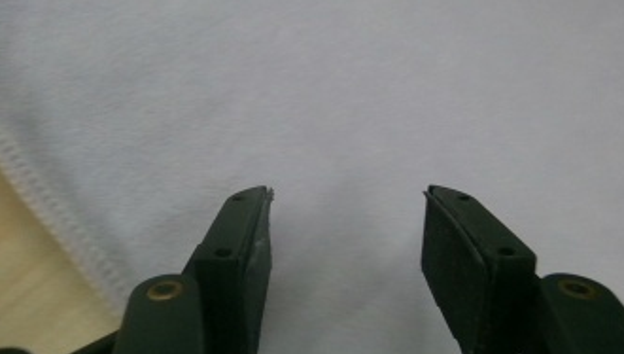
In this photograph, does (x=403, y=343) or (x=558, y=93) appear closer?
(x=403, y=343)

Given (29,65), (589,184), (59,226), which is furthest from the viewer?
(589,184)

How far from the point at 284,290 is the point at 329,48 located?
0.10m

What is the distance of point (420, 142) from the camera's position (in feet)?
0.54

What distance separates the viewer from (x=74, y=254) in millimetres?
115

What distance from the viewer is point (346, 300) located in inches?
5.31

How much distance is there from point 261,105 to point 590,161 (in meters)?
0.15

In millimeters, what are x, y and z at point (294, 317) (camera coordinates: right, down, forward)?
(-6, 43, 124)

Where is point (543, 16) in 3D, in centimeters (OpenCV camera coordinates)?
(12.2, -8.5, 22.0)

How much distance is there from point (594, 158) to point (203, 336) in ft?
0.64

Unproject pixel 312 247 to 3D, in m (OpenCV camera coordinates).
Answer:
(0.000, 0.023, 0.137)

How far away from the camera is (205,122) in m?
0.14

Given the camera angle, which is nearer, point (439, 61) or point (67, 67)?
point (67, 67)

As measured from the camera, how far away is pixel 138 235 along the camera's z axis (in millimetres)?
120

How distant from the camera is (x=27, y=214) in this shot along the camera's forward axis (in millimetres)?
117

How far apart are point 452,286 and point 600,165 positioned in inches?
5.74

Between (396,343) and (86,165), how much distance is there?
11.5cm

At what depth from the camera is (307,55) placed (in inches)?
6.59

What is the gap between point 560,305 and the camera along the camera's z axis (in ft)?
0.21

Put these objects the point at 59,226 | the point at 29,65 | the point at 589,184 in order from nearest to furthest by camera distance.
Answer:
the point at 59,226, the point at 29,65, the point at 589,184

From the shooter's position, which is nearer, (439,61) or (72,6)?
(72,6)

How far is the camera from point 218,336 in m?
0.07

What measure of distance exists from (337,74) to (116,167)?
0.09 meters
